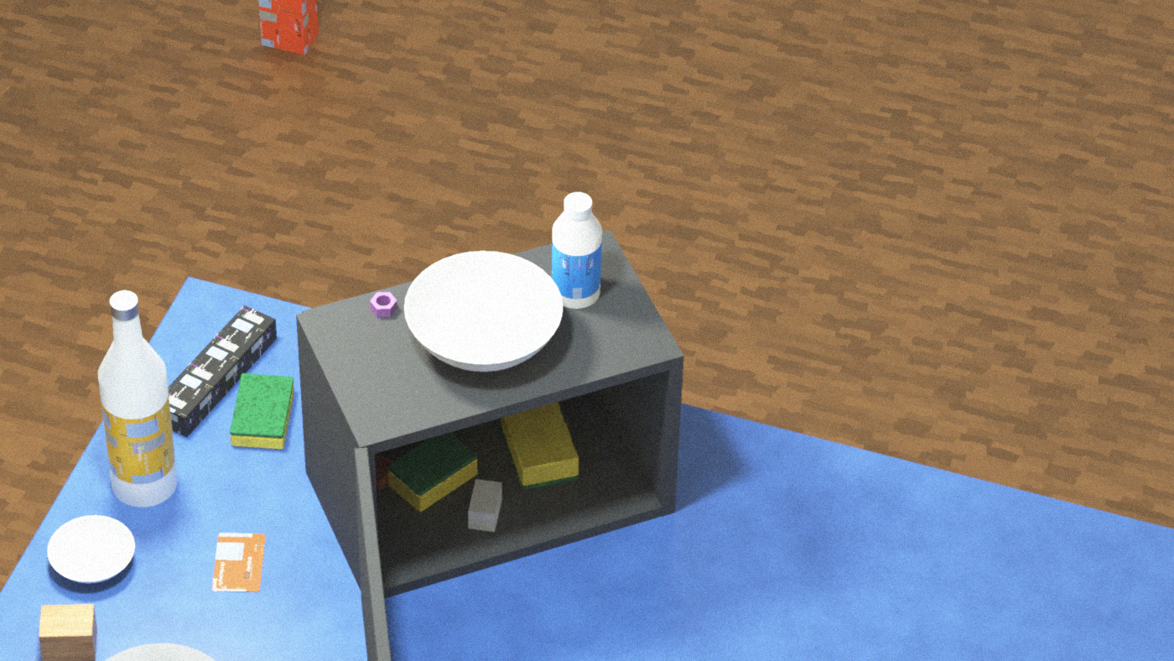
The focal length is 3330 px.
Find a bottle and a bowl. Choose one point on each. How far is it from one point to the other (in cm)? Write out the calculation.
Bottle: at (136, 412), depth ~ 372.7 cm
Bowl: at (90, 549), depth ~ 379.1 cm
Gap across the image ~ 16.8 cm
Depth gap = 379.1 - 372.7 = 6.4 cm
Total distance = sqrt(gap across the image**2 + depth gap**2) = sqrt(16.8**2 + 6.4**2) = 18.0 cm
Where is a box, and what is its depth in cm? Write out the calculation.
Location: (219, 367)
Edge pixels: (200, 353), (234, 384)
Size in pixels = sqrt((234 - 200)**2 + (384 - 353)**2) = 46 px
True size ~ 5.4 cm
Distance = focal length * true size / size in pixels = 3330 * 5.4 / 46 = 390.9 cm
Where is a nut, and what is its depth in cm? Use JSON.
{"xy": [381, 300], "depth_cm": 370.6}
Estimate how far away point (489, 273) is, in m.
3.704
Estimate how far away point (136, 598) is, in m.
3.747
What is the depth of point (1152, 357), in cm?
528.9
